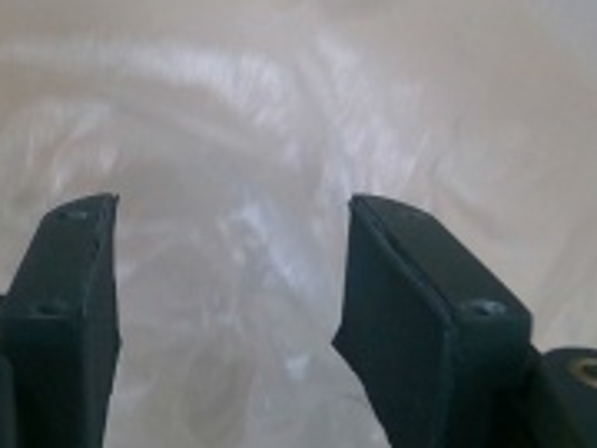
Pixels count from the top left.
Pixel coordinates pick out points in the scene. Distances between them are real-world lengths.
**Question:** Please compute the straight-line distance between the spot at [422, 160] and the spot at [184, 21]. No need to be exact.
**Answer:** 8 cm

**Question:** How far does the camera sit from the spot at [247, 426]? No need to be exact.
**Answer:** 20 cm

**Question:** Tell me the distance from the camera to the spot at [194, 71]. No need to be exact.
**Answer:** 22 cm

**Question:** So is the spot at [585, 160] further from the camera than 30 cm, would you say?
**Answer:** nope

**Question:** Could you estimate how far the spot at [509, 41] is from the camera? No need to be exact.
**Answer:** 23 cm

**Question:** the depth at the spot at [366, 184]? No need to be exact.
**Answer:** 22 cm

